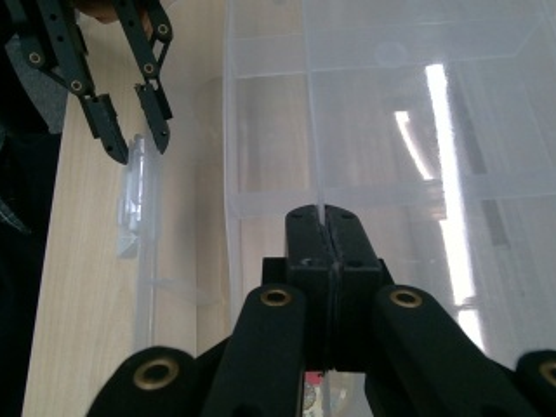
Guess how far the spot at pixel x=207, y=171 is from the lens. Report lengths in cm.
33.2 cm.
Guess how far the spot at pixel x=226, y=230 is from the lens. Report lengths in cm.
31.2 cm.
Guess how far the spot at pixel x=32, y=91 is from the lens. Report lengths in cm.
114.3 cm.
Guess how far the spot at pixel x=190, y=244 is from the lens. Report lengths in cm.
31.0 cm.
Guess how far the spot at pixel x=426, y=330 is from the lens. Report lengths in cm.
6.1 cm.
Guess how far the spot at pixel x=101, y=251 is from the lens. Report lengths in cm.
31.2 cm.
